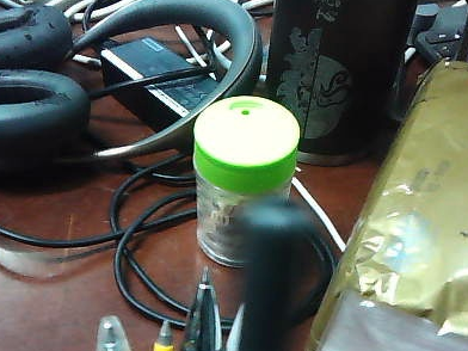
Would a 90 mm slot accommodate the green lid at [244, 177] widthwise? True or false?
true
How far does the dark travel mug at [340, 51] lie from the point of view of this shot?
It's 31.0 cm away.
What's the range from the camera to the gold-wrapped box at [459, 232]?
19.2 cm, roughly.
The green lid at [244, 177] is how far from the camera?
Maybe 24.8 cm.
